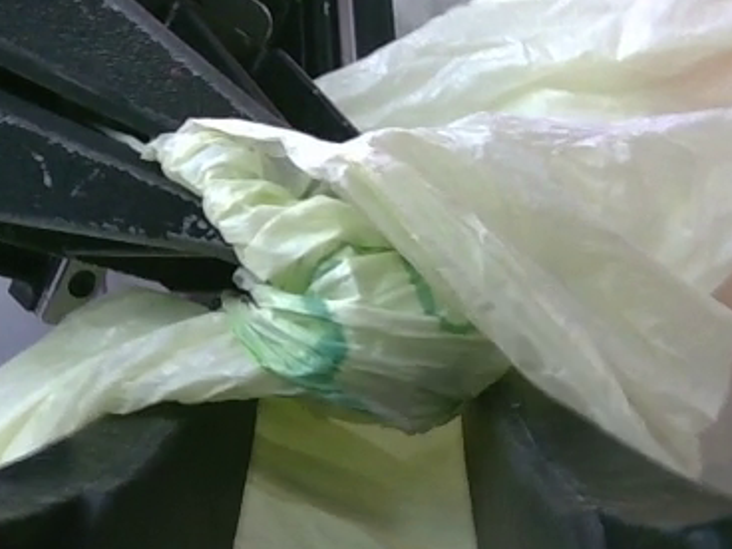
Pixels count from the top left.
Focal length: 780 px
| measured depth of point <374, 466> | 0.14 meters |
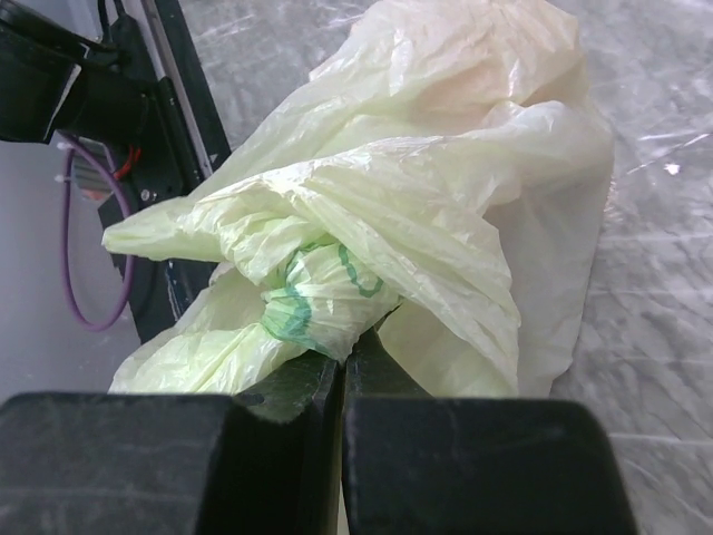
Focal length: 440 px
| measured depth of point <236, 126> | 0.36 meters |
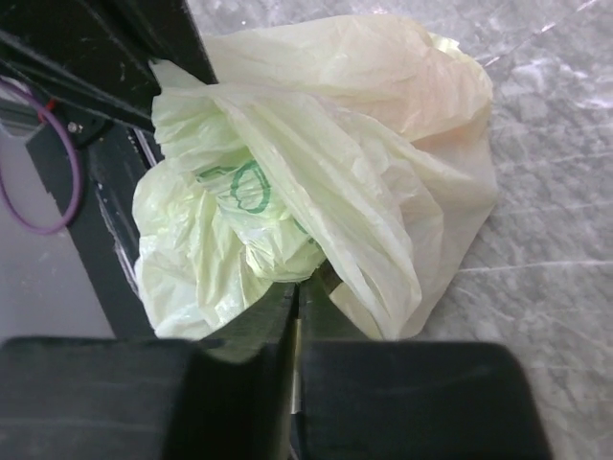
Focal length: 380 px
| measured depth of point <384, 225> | 0.12 meters |
